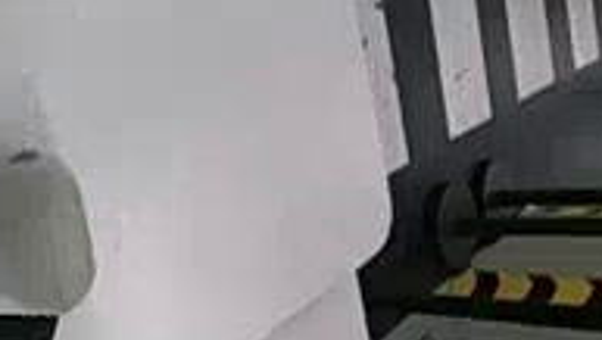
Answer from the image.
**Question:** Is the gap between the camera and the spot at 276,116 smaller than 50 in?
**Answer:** yes

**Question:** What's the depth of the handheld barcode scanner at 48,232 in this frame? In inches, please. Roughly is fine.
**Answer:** 10 in

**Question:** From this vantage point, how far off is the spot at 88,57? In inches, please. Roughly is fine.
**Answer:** 14 in

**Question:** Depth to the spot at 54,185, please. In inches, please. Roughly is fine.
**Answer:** 10 in

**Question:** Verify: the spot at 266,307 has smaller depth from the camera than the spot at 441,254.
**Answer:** yes

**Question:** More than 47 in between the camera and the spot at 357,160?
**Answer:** no

